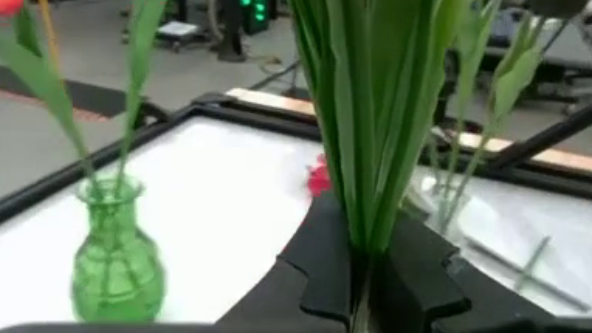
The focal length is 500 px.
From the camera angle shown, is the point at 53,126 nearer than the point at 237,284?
No

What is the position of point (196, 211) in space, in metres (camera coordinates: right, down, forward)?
(-0.121, 0.054, 0.614)

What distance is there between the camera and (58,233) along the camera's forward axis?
0.56m

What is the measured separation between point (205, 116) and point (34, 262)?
1.410 ft

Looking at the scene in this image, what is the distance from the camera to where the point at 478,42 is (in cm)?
42.9

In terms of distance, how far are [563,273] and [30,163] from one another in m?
2.52

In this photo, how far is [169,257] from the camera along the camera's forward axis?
0.53m

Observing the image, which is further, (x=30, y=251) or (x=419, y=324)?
(x=30, y=251)

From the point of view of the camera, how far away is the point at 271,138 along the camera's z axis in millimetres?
826

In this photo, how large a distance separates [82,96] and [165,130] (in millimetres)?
2783

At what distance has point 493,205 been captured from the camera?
66.5 centimetres

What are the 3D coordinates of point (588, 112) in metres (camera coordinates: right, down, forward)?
(0.384, -0.071, 0.650)

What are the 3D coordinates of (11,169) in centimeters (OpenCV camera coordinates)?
(-136.1, 1.3, 240.9)

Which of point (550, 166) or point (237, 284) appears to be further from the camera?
point (550, 166)

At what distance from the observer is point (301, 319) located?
0.06m

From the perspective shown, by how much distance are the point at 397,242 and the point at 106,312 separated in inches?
14.50

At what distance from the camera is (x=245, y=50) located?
450.5 cm

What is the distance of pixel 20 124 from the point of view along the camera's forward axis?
2.87m

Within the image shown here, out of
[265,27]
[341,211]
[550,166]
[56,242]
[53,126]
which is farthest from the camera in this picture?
[265,27]

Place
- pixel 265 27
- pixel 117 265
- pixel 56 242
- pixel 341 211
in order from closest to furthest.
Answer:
pixel 341 211 → pixel 117 265 → pixel 56 242 → pixel 265 27

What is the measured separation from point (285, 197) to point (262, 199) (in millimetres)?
31

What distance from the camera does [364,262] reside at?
84mm
